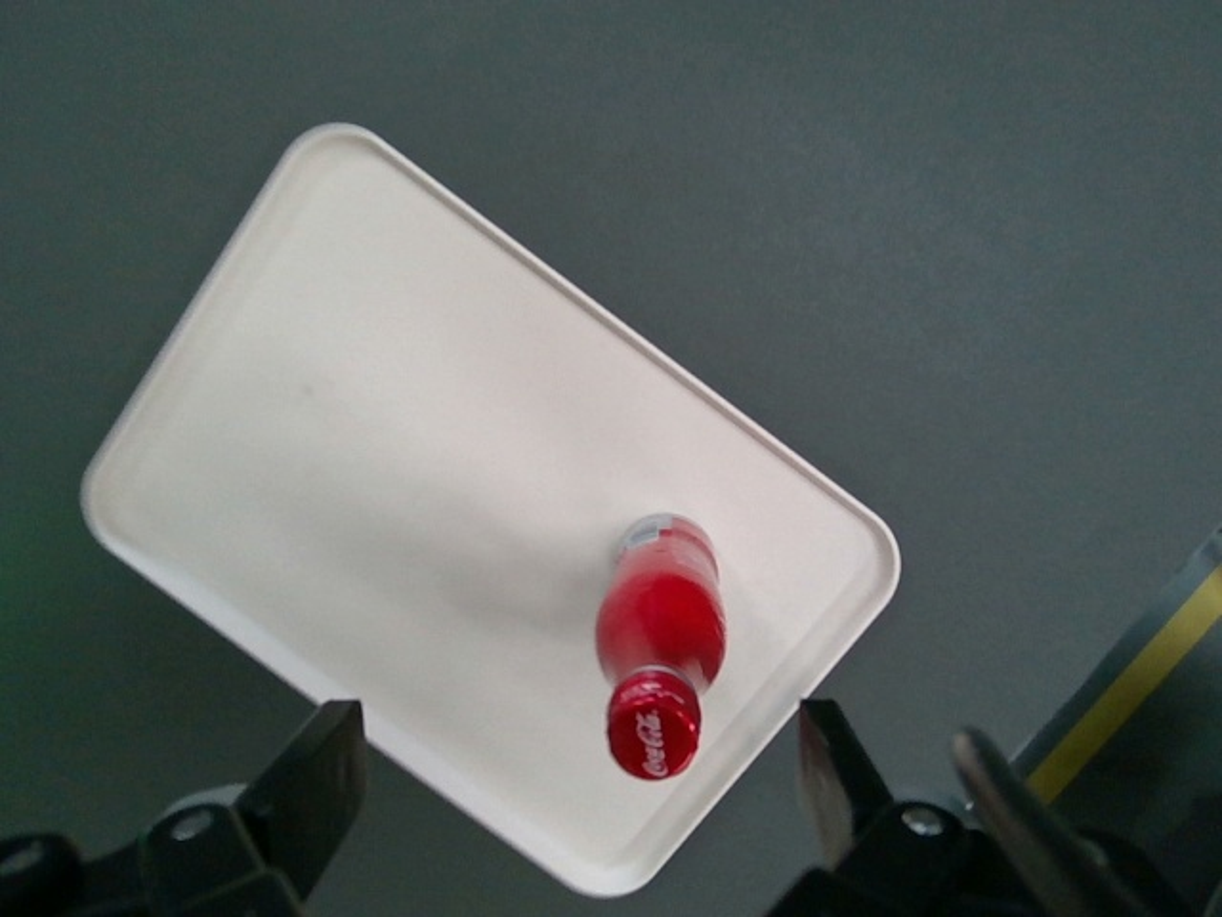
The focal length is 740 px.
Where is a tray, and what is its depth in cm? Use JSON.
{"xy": [380, 480], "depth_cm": 38.3}
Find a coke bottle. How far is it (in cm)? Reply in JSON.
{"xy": [659, 633], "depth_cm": 26.5}
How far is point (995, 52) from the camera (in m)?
0.347
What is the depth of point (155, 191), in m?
0.371
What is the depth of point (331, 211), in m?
0.366
